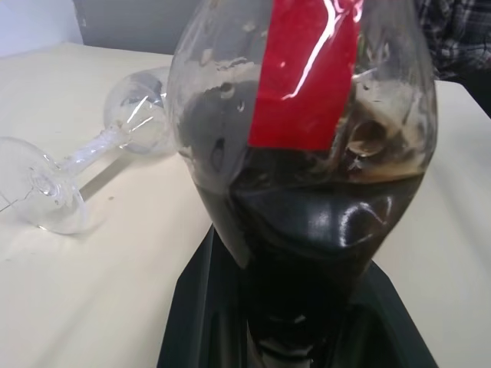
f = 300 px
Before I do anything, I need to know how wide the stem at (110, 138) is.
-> 1.2 centimeters
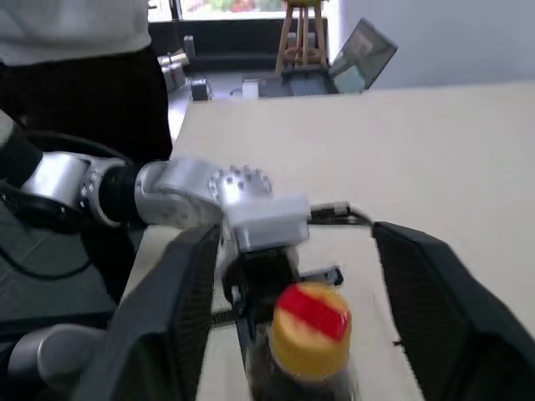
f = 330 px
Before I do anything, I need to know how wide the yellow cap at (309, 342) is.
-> 2.9 centimeters
